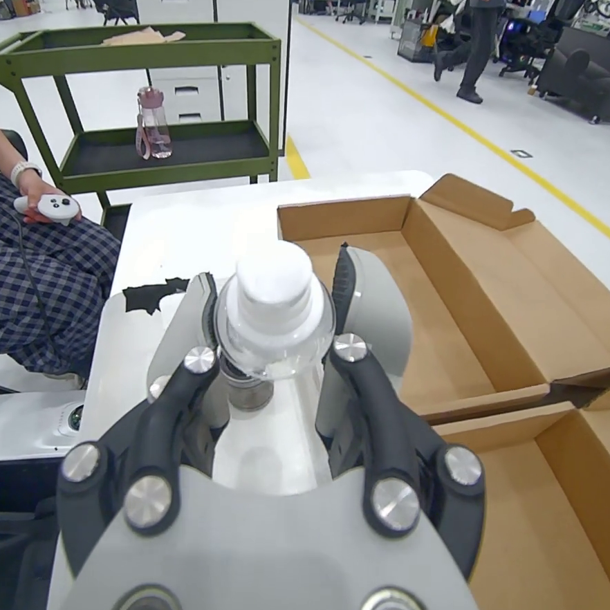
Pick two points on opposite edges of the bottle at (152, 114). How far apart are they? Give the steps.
Physical size ≈ 21.7 cm
Edge pixels: (151, 87), (154, 157)
Apparent size = √((154 - 151)² + (157 - 87)²) = 70 px
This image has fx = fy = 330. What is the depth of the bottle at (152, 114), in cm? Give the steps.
Distance from the camera = focal length · physical size / apparent size = 330 · 21.7 / 70 = 102.3 cm
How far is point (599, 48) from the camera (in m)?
2.52
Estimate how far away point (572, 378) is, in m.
0.28
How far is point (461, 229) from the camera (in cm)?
48.1
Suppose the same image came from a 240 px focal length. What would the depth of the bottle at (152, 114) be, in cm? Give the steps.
Distance from the camera = focal length · physical size / apparent size = 240 · 21.7 / 70 = 74.4 cm
